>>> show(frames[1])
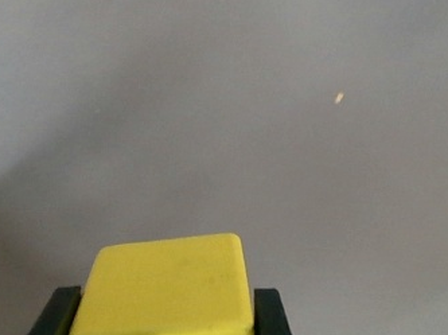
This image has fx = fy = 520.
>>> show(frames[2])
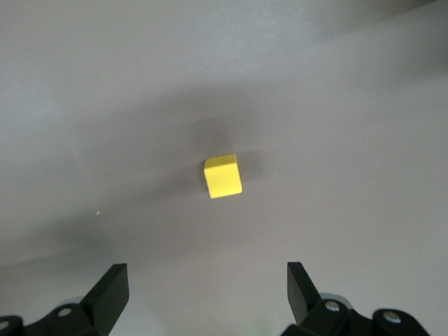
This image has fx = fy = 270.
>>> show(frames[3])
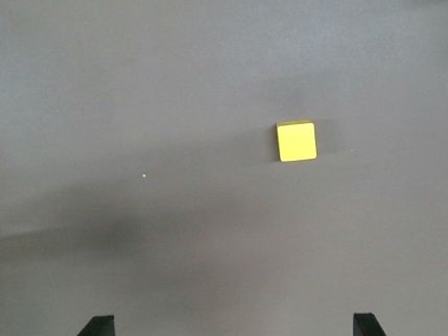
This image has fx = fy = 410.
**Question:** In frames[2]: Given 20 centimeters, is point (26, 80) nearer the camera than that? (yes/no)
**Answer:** no

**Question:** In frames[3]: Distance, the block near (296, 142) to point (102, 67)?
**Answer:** 29.5 centimeters or so.

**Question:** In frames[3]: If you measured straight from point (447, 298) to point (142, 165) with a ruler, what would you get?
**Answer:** My estimate is 53.0 centimeters.

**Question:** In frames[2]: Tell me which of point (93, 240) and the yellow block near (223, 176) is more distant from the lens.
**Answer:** Point (93, 240) is the more distant one.

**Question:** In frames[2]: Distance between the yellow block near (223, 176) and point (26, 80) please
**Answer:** It comes to 32.6 centimeters.

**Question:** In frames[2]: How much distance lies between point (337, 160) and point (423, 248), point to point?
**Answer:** Close to 25.9 centimeters.

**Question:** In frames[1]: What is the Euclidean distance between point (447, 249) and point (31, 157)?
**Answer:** Around 33.1 centimeters, point to point.

